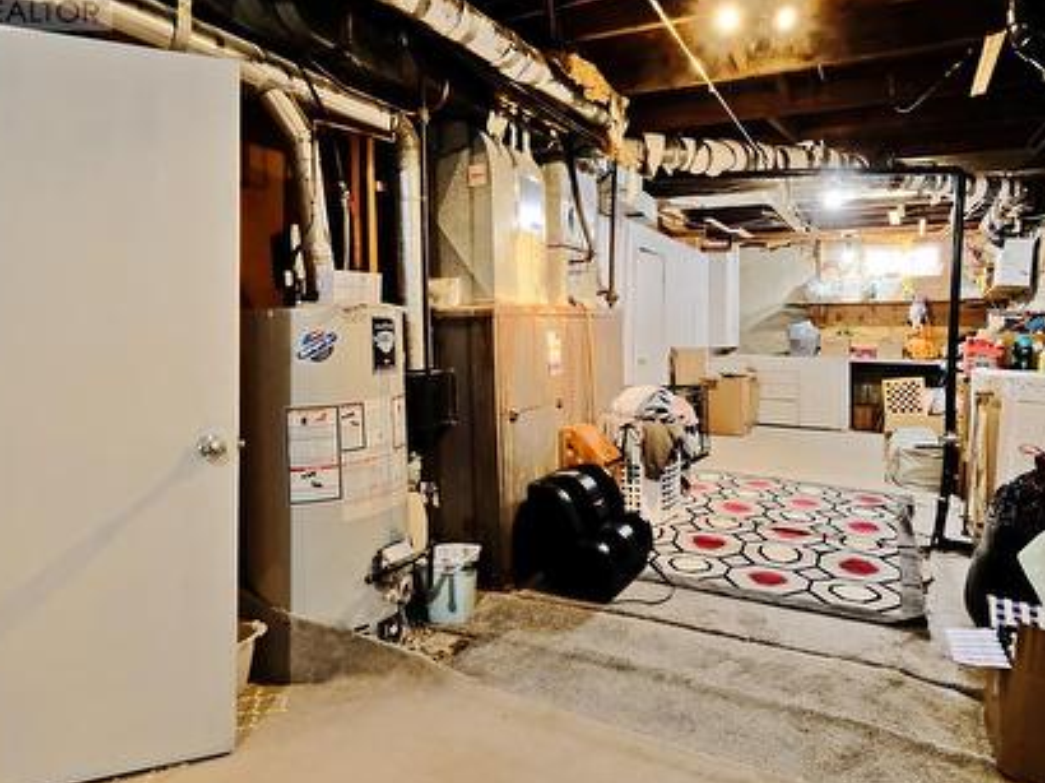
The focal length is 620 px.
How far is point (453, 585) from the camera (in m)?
2.611
